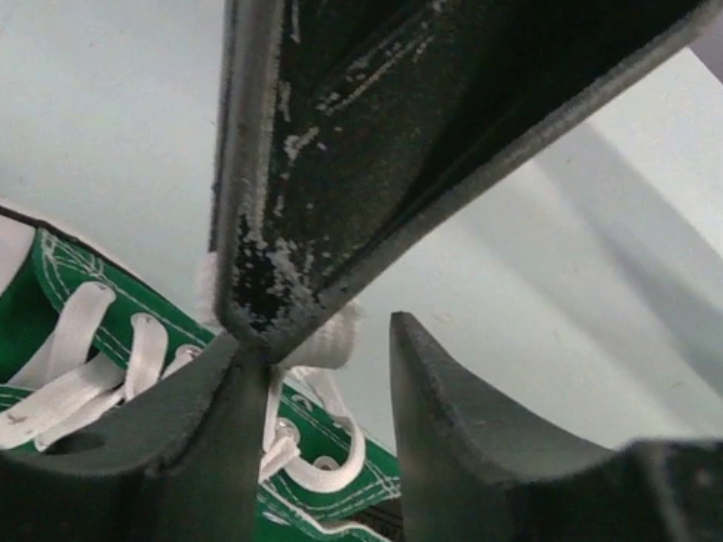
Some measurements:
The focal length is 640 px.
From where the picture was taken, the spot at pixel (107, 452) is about 70 mm away.
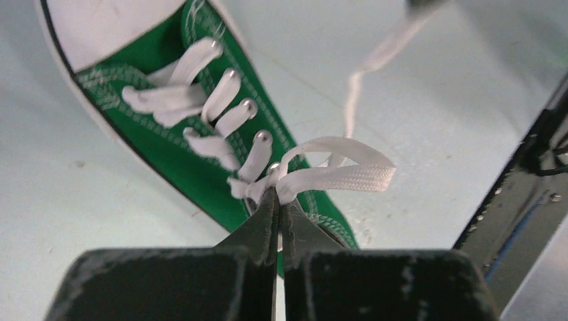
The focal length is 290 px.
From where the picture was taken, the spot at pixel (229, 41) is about 153 mm away.
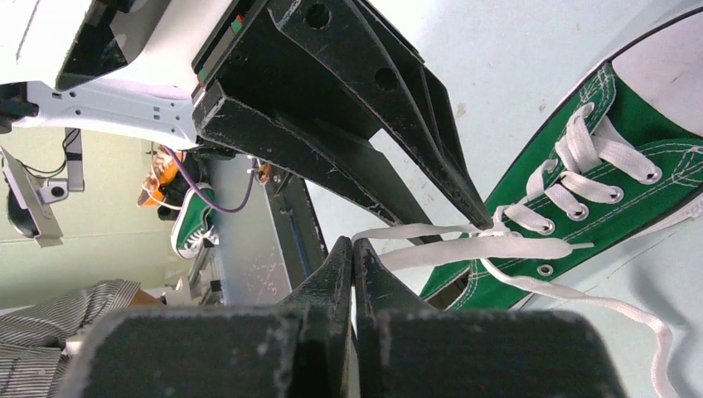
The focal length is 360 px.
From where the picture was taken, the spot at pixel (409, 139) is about 139 mm away.
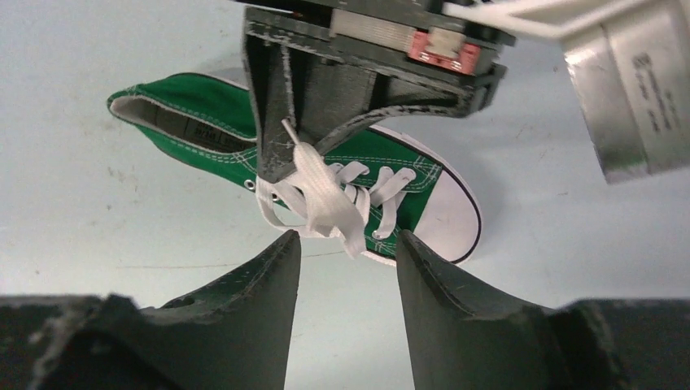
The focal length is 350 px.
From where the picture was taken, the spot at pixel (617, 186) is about 304 mm away.
